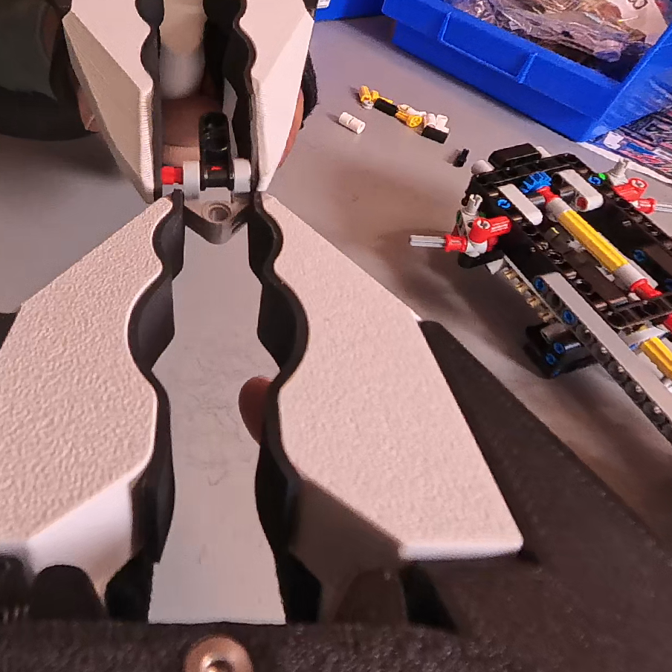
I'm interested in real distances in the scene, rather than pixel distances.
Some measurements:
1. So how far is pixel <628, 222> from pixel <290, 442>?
About 24.3 centimeters apart.
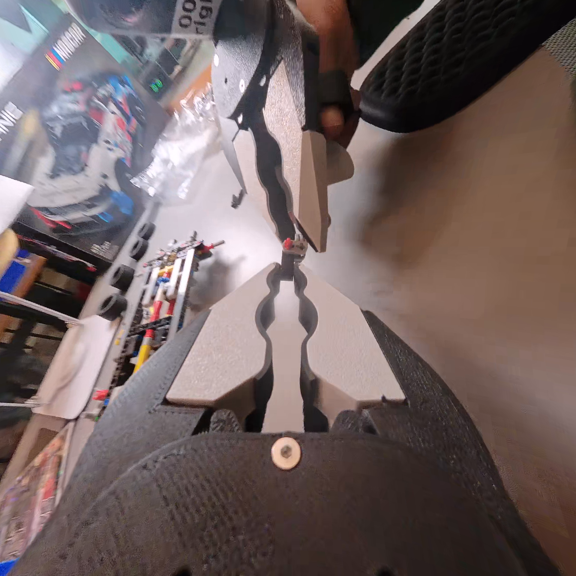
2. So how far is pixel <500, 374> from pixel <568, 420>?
About 2.6 centimeters apart.
